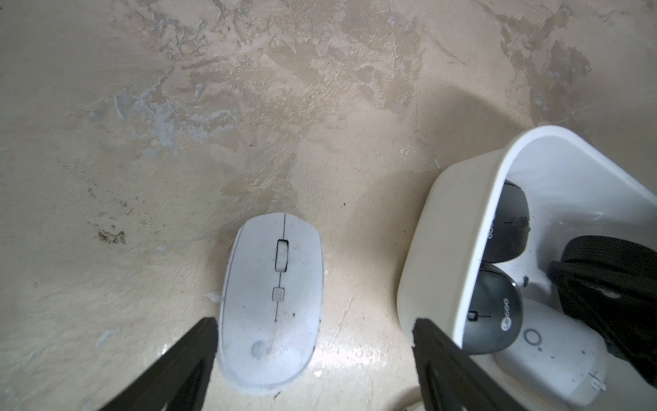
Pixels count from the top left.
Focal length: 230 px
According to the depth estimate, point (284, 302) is 4.8 in from the camera.
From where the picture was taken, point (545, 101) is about 8.6 in away.
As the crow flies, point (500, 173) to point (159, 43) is 7.8 in.
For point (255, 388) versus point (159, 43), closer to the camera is point (255, 388).
